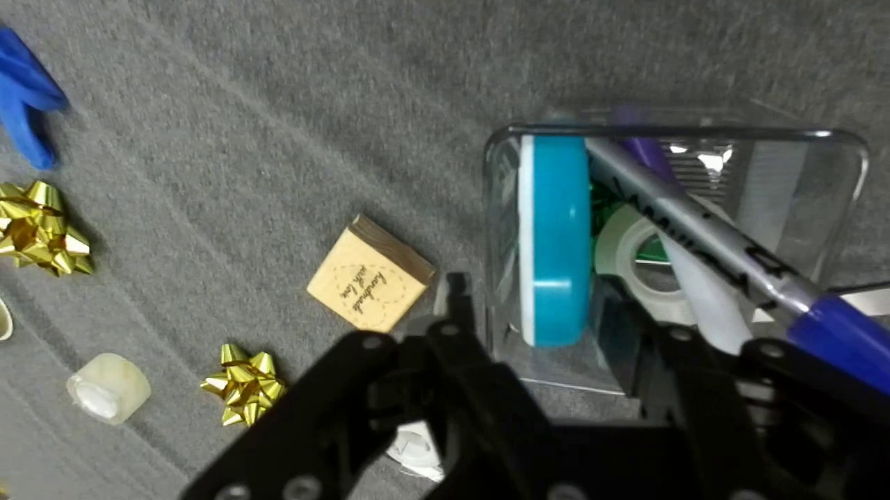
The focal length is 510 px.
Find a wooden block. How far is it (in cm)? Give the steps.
Position in the image: (372, 276)
Endpoints: (331, 250), (410, 307)
Span in the image = √((410 − 331)² + (307 − 250)²) = 97 px
Actual span ≈ 5.1 cm
Distance = focal length × actual span / span in the image = 510 × 5.1 / 97 = 26.8 cm
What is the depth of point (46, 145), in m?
0.32
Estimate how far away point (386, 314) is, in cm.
27.8
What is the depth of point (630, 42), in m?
0.20
